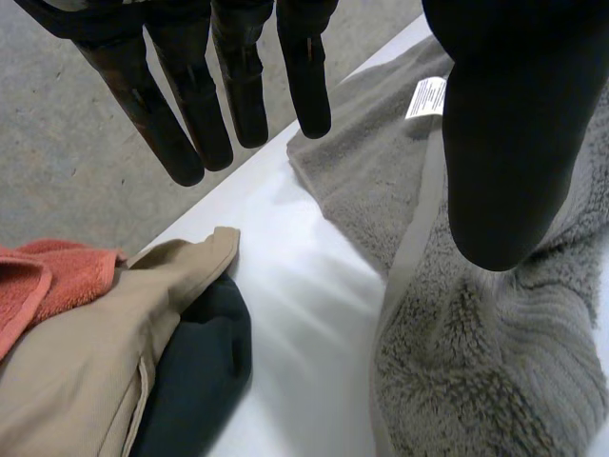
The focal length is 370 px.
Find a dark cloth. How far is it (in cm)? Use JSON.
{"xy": [205, 362], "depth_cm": 21.0}
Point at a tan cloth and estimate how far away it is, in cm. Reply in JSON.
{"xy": [87, 362], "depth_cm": 19.2}
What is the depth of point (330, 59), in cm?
71.8
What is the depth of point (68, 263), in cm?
26.5
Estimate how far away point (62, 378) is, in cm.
18.7
